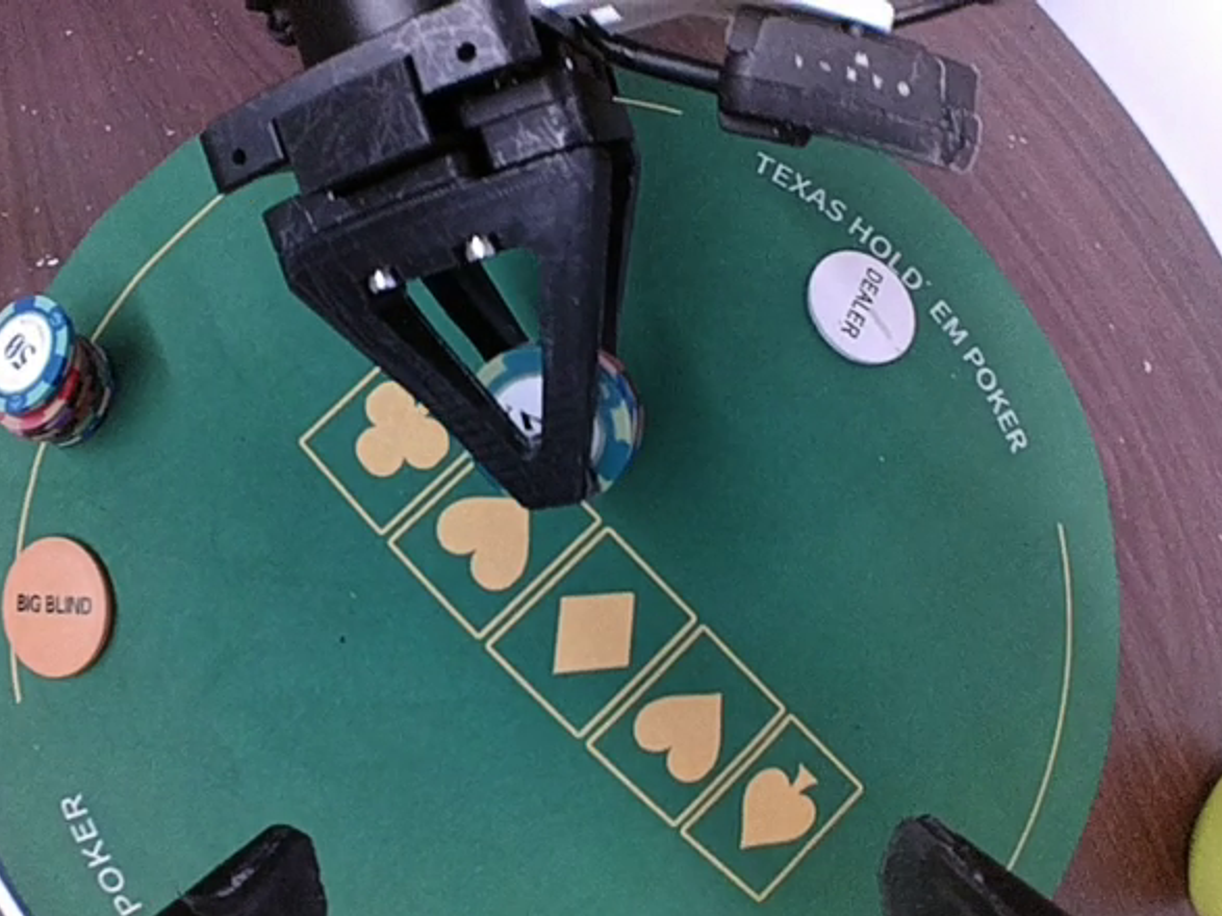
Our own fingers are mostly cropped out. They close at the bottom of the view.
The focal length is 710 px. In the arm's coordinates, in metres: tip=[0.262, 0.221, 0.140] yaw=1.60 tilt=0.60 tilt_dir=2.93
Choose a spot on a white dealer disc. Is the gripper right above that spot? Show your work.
White dealer disc: pixel (856, 309)
Spot straight below the gripper: (539, 738)
Gap right in the picture ≈ 0.121 m
Gap up in the picture ≈ 0.150 m
Picture right, in the arm's axes = (cos(yaw), sin(yaw)) = (cos(1.60), sin(1.60)) = (-0.029, 1.000)
Picture up, in the arm's axes = (-sin(yaw), cos(yaw)) = (-1.000, -0.029)
Move = gap right × picture right + gap up × picture up = 0.121 × (-0.029, 1.000) + 0.150 × (-1.000, -0.029) = (-0.154, 0.117) m
Goal = tip + move = (0.262, 0.221) + (-0.154, 0.117) = (0.108, 0.338) m
Distance to move = √((-0.154)² + 0.117²) = 0.193 m
Lined up (within 0.02 m)? 0.193 ≥ 0.02, so no
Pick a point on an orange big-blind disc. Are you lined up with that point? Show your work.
Orange big-blind disc: pixel (59, 606)
Spot straight below the gripper: (539, 738)
Gap right in the picture ≈ -0.166 m
Gap up in the picture ≈ 0.038 m
Picture right, in the arm's axes = (cos(yaw), sin(yaw)) = (cos(1.60), sin(1.60)) = (-0.029, 1.000)
Picture up, in the arm's axes = (-sin(yaw), cos(yaw)) = (-1.000, -0.029)
Move = gap right × picture right + gap up × picture up = -0.166 × (-0.029, 1.000) + 0.038 × (-1.000, -0.029) = (-0.033, -0.167) m
Goal = tip + move = (0.262, 0.221) + (-0.033, -0.167) = (0.229, 0.054) m
Distance to move = √((-0.033)² + (-0.167)²) = 0.170 m
Lined up (within 0.02 m)? 0.170 ≥ 0.02, so no
